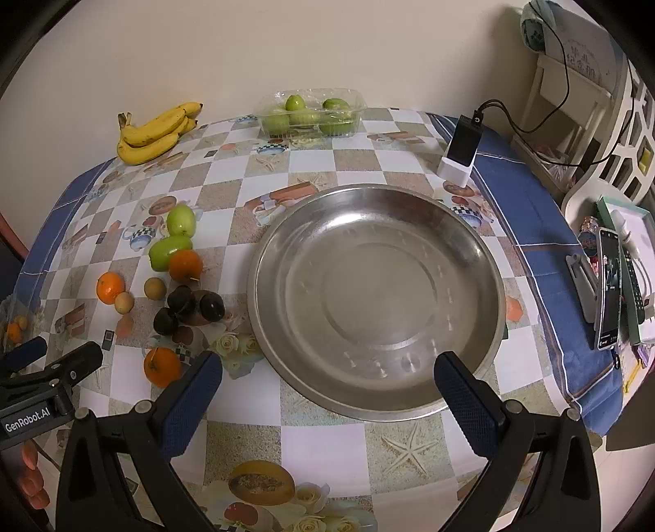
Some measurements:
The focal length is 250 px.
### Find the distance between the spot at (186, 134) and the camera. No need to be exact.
Roughly 442 mm from the viewpoint.

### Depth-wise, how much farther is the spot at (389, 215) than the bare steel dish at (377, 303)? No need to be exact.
Estimated 43 mm.

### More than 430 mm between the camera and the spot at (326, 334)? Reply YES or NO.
NO

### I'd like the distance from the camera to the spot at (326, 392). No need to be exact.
170 mm from the camera.

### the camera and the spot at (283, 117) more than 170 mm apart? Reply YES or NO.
YES

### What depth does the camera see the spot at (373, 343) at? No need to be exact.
212 mm from the camera.

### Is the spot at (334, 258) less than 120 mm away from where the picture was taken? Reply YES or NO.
NO

